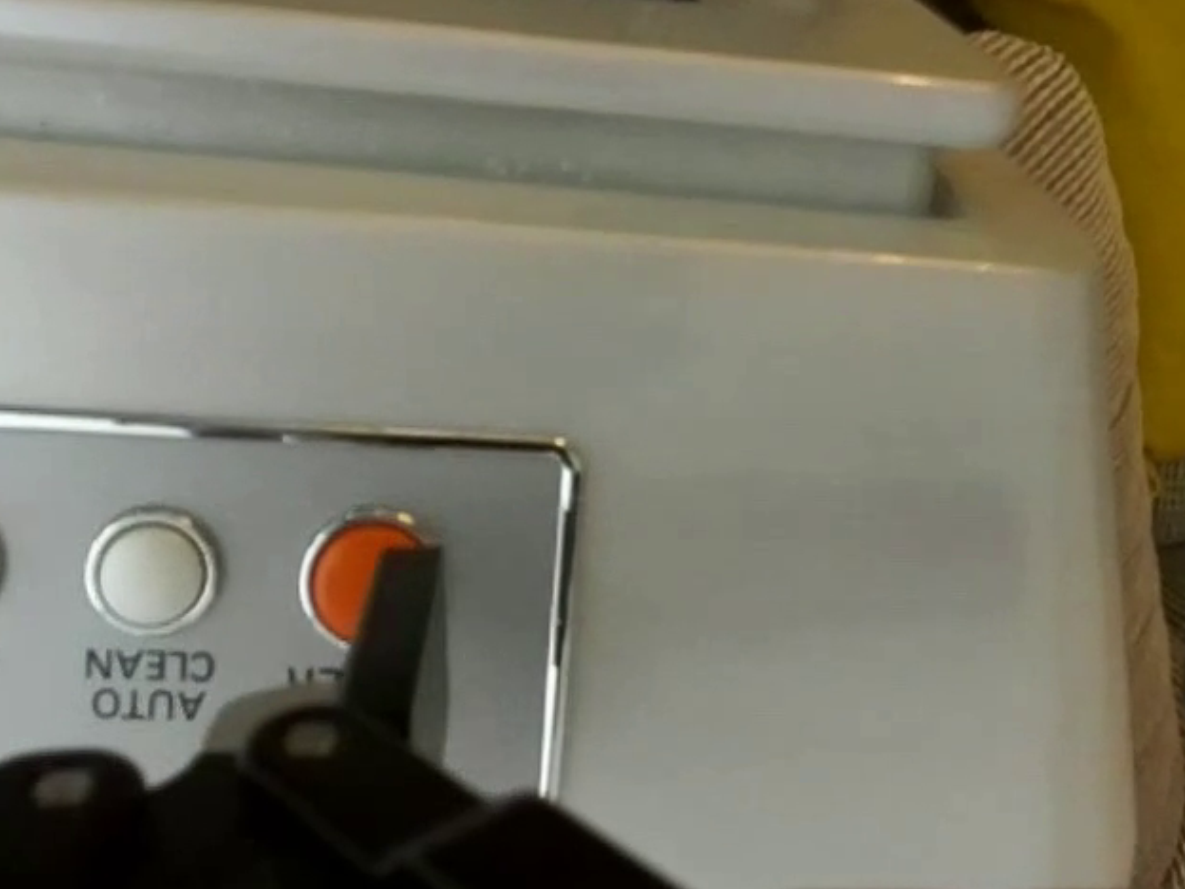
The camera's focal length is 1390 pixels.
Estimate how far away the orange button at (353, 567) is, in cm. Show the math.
Real size: about 1.6 cm
Edges: (315, 621), (387, 519)
Apparent size = sqrt((387 - 315)^2 + (621 - 519)^2) = 125 px
Depth = focal length * real size / apparent size = 1390 * 1.6 / 125 = 17.8 cm
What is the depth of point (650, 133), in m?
0.187
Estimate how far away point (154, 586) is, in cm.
17.1
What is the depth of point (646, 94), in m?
0.181
